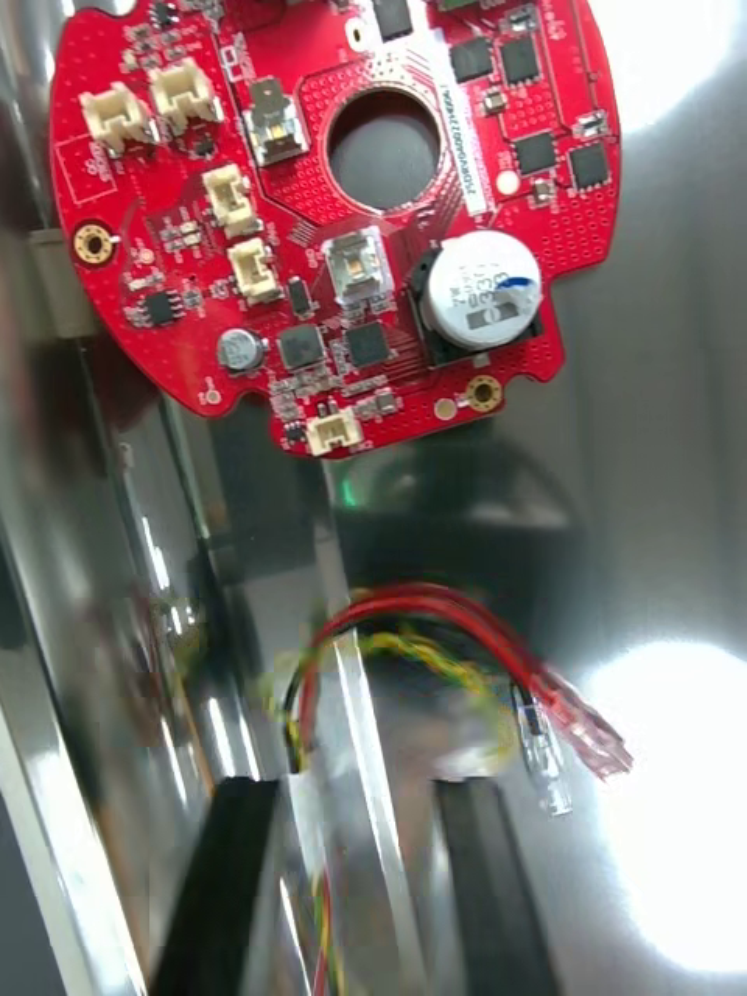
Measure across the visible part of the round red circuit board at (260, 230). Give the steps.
Real size ~ 8.9 cm
Edges: (64, 230), (612, 230)
Size in the image = 612 - 64 = 548 px
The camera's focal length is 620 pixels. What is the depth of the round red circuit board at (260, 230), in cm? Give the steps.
Distance from the camera = focal length * real size / size in the image = 620 * 8.9 / 548 = 10.1 cm
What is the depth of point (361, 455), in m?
0.115
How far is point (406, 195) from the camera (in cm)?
10.1
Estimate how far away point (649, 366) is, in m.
0.106
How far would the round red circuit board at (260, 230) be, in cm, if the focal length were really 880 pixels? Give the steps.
Distance from the camera = focal length * real size / size in the image = 880 * 8.9 / 548 = 14.3 cm
